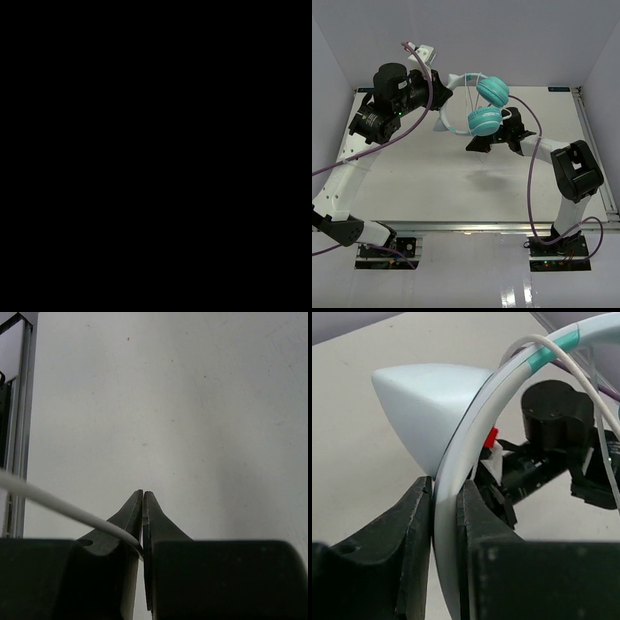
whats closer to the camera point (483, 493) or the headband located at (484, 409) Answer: The headband located at (484, 409)
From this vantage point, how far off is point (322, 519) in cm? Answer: 53.3 cm
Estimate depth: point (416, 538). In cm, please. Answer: 9.2 cm
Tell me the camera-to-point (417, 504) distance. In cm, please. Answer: 11.2 cm
